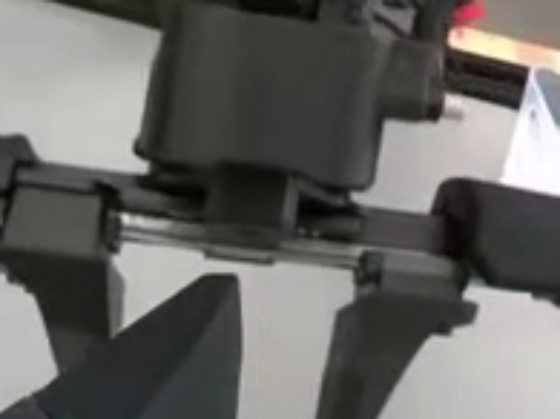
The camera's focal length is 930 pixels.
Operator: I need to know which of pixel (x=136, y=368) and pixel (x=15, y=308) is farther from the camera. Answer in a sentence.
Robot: Pixel (x=15, y=308) sits farther back.
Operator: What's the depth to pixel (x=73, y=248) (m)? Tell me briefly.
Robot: Estimated at 0.221 meters.
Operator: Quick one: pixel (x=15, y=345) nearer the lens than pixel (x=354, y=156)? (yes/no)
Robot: No
